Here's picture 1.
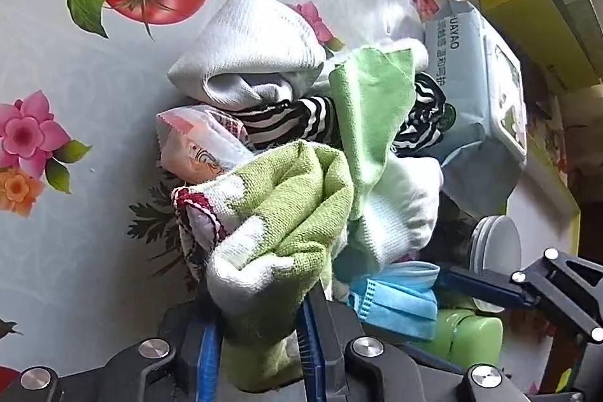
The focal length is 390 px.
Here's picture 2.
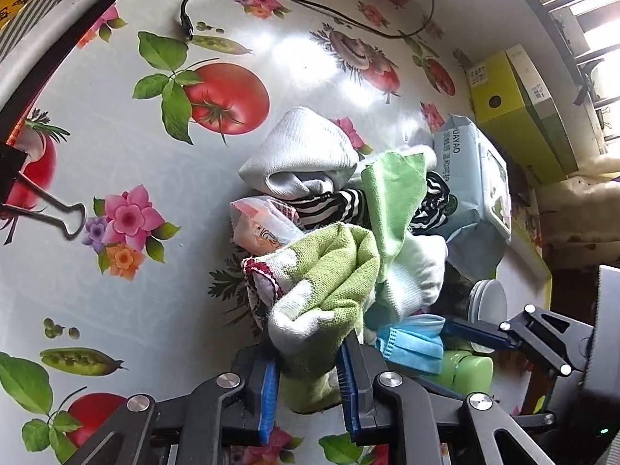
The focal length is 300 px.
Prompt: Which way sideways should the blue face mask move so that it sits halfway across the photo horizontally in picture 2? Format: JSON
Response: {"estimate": "left"}

